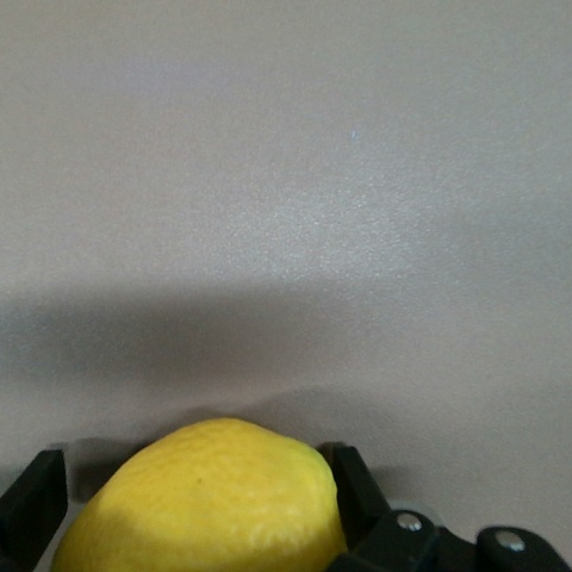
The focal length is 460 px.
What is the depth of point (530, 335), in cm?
14.6
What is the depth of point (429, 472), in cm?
14.8
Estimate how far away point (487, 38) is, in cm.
14.6
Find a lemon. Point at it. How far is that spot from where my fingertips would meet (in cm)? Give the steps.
Where the fingertips would meet: pixel (200, 455), depth ~ 16.4 cm
Lemon: pixel (225, 495), depth ~ 11.4 cm
Forward = object depth - fingertip depth = 11.4 - 16.4 = -5.0 cm
Right of the fingertips ~ 1.0 cm
Down from the fingertips ~ -0.8 cm
Straight-line distance = sqrt(forward**2 + right**2 + down**2) = sqrt((-5.0)**2 + 1.0**2 + (-0.8)**2) = 5.2 cm
